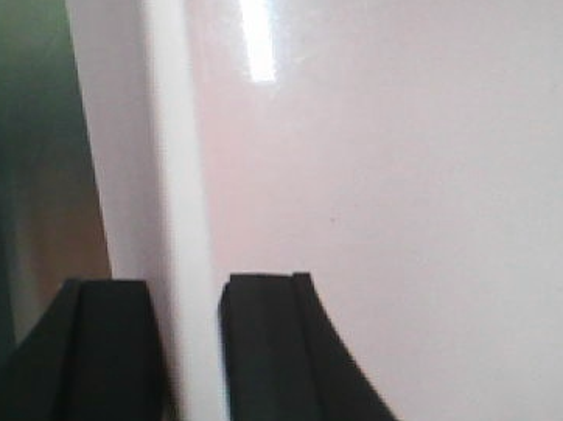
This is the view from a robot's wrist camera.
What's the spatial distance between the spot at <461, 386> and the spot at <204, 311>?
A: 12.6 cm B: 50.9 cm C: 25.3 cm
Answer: A
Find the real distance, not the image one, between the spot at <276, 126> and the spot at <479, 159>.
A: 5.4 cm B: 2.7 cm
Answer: A
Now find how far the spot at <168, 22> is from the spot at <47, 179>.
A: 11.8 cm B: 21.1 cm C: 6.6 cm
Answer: B
